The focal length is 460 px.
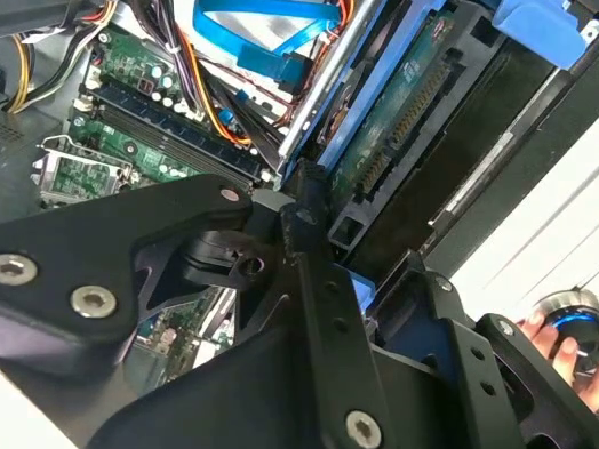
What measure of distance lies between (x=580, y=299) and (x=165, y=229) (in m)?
0.455

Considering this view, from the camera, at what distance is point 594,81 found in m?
0.173

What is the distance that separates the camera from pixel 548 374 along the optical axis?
0.328ft

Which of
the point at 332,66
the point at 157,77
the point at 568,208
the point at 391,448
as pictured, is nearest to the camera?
the point at 391,448

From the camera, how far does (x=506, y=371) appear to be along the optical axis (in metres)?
0.106

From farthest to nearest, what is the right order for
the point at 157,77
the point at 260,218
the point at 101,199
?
the point at 157,77
the point at 260,218
the point at 101,199

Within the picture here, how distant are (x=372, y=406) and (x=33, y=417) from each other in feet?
0.153

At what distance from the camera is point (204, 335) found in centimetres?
37.8

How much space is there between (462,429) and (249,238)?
0.062 metres

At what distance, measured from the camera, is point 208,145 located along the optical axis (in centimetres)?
35.2

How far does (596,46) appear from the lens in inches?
6.72

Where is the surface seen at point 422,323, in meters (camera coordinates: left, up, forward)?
(-0.030, -0.024, 0.109)

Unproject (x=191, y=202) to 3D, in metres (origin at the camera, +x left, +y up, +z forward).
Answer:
(0.023, 0.005, 0.100)

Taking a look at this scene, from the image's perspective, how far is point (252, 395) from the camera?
0.225 feet

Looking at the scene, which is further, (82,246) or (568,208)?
(568,208)

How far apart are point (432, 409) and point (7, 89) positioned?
1.341 ft

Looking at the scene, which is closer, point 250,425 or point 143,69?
point 250,425

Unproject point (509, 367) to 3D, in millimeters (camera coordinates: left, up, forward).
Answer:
(-50, -34, 105)

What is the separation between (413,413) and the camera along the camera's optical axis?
0.077m

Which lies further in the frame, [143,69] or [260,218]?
[143,69]

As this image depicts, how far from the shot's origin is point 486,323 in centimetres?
11.4

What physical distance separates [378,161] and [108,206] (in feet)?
0.245

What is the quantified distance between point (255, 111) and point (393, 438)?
0.266 metres
